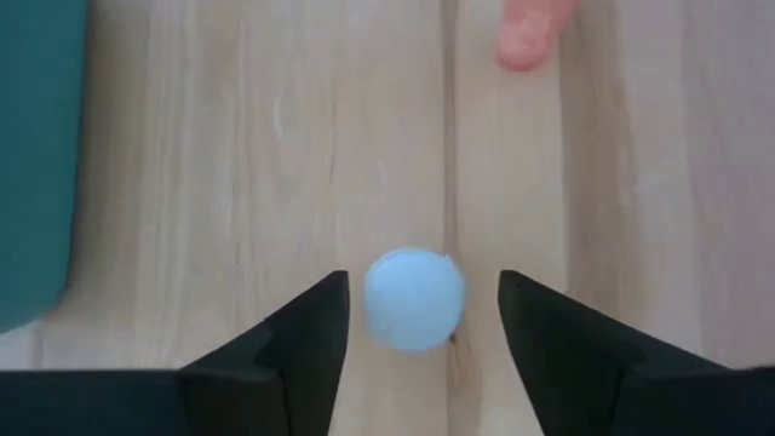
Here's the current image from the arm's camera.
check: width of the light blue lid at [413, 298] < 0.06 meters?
Yep
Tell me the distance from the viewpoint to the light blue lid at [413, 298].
Looks like 9.9 centimeters.
